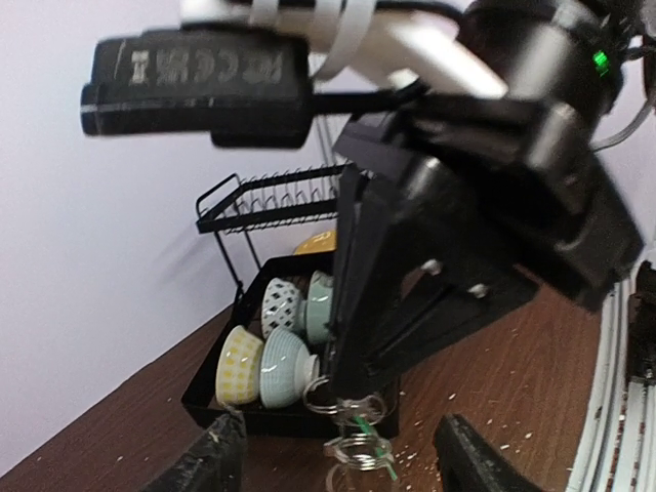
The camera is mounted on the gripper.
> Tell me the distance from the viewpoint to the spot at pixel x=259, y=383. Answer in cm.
The camera is 39.3 centimetres from the spot at pixel x=259, y=383.
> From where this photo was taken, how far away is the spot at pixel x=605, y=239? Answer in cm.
6.0 centimetres.
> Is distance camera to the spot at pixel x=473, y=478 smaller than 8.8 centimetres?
Yes.
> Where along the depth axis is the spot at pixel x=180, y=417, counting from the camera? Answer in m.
That's 0.468 metres.
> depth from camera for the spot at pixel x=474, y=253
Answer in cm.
That's 8.5 centimetres.
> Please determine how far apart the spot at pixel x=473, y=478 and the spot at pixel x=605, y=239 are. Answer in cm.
About 6.1 centimetres apart.
